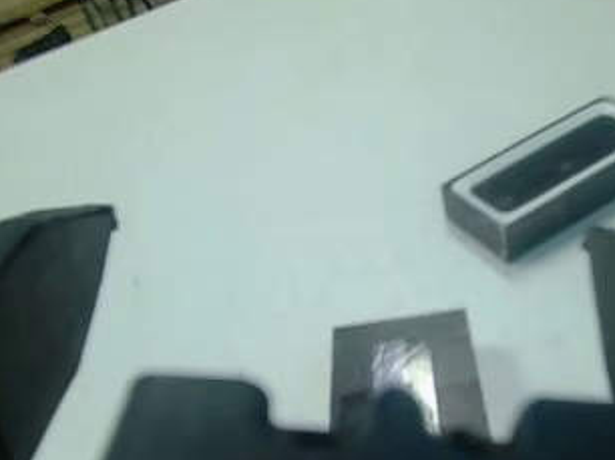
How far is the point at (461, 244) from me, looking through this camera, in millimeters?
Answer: 286 millimeters
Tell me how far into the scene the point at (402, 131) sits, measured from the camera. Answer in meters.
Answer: 0.376 meters
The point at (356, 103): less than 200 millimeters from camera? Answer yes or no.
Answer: No
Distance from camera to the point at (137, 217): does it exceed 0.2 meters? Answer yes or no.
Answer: Yes
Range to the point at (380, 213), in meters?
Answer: 0.321 meters
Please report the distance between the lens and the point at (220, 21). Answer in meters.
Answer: 0.614 meters
